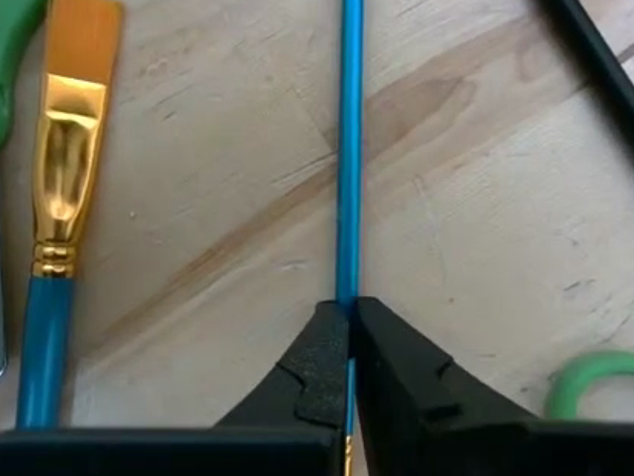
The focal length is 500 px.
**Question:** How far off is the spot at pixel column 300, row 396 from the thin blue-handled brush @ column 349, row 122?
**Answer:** Approx. 6.0 centimetres.

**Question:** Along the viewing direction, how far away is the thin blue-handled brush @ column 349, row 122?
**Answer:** Approx. 10.3 centimetres.

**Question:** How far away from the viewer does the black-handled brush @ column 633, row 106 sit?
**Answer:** Approx. 10.7 centimetres.

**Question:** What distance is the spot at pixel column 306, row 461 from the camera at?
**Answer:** Approx. 3.6 centimetres.

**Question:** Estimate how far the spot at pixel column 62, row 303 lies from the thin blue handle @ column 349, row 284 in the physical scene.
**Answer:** Approx. 6.1 centimetres.

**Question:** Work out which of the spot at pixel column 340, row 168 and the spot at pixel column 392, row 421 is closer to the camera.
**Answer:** The spot at pixel column 392, row 421.

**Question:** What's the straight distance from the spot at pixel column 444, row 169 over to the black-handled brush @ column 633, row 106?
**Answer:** Approx. 4.1 centimetres.

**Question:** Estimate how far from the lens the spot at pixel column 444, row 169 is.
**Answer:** Approx. 10.8 centimetres.

